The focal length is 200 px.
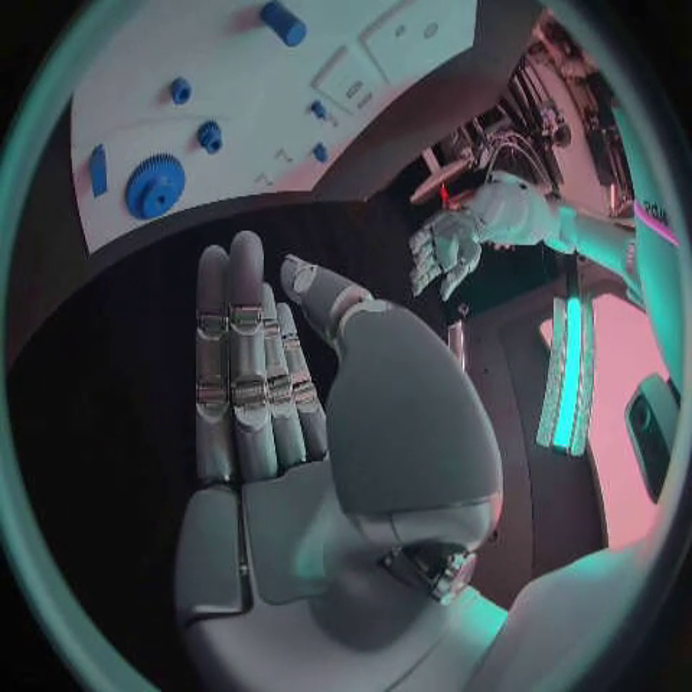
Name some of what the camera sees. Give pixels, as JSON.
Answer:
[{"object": "board", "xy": [260, 103]}]

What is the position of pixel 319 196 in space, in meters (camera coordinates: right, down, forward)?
(-0.054, -0.295, 0.427)

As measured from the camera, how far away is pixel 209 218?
0.730 feet

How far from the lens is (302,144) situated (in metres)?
0.22

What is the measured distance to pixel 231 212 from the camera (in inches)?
9.91

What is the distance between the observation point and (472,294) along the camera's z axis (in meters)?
2.18

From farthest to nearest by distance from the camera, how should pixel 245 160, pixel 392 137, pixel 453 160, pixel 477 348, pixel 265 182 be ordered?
1. pixel 477 348
2. pixel 453 160
3. pixel 392 137
4. pixel 265 182
5. pixel 245 160

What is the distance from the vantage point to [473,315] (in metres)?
2.23

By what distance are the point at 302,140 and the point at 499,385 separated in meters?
2.04

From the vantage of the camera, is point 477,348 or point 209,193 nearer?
point 209,193

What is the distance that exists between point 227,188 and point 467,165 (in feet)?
5.22

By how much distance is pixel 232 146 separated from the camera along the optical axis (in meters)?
0.15

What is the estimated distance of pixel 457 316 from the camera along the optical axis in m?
2.33

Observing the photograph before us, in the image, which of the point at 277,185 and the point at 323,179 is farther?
the point at 323,179

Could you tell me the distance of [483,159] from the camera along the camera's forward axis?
85.0cm

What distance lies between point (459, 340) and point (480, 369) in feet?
1.54

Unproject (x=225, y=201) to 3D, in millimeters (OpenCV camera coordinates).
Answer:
(-163, -163, 217)

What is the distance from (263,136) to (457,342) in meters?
2.44
